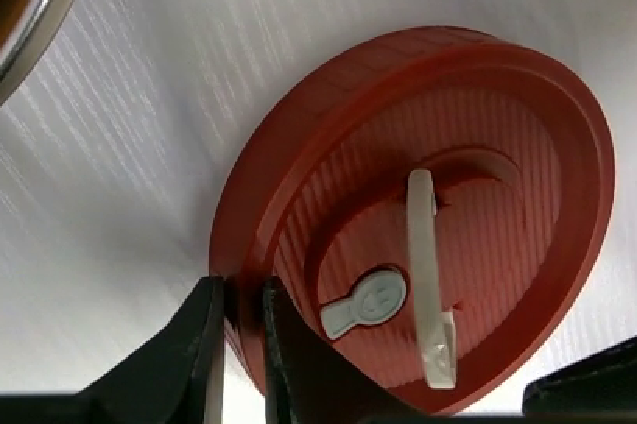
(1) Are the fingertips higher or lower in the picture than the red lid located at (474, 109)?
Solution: Lower
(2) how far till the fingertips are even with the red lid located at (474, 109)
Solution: About 1.3 in
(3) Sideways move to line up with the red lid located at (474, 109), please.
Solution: 2.2 in right
